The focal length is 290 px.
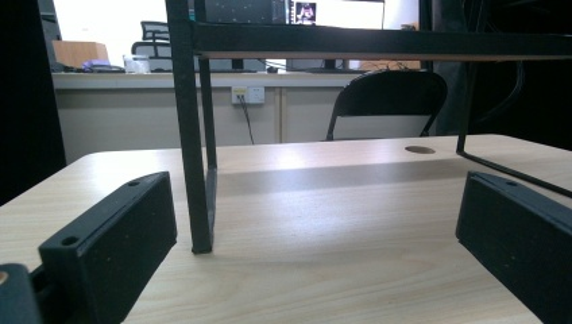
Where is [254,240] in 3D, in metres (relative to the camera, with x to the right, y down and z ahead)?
(-0.029, 0.073, 0.271)

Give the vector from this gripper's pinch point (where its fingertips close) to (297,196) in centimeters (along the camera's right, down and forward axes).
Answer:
(0.5, 3.5, 25.0)

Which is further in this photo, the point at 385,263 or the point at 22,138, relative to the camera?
the point at 22,138

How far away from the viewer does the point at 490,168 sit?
1.526 ft

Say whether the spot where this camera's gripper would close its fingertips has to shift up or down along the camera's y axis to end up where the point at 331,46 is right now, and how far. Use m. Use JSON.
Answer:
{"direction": "up", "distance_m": 0.098}

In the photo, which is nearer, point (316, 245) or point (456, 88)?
point (316, 245)

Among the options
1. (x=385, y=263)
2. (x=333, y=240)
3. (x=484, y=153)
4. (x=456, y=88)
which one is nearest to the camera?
(x=385, y=263)

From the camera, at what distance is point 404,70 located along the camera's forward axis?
1.078 metres

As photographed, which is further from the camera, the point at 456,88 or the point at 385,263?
the point at 456,88

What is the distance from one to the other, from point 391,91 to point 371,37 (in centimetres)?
97.4

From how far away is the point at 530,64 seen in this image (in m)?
1.261

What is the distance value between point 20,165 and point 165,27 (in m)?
1.773

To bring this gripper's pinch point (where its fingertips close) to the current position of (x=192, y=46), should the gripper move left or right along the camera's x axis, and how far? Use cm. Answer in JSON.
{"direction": "left", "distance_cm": 7.5}

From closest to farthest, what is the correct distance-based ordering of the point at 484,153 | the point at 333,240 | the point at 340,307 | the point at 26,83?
the point at 340,307 → the point at 333,240 → the point at 484,153 → the point at 26,83

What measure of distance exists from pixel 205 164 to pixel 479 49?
1.260ft

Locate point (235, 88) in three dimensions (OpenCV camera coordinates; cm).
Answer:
(-26.3, -38.4, 153.4)

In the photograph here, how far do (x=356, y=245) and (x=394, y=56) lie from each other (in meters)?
0.172

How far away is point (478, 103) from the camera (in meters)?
1.468

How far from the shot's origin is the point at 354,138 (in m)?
1.662

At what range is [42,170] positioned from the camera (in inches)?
44.15

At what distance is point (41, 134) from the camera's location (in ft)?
3.622

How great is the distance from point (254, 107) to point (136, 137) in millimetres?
612

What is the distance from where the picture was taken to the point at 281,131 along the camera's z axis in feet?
5.494

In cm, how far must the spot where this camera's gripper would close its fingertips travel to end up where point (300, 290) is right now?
12.9

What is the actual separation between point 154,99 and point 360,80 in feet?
3.228

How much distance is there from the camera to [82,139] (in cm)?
140.0

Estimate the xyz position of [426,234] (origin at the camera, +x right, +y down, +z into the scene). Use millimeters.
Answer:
(136, 69, 281)
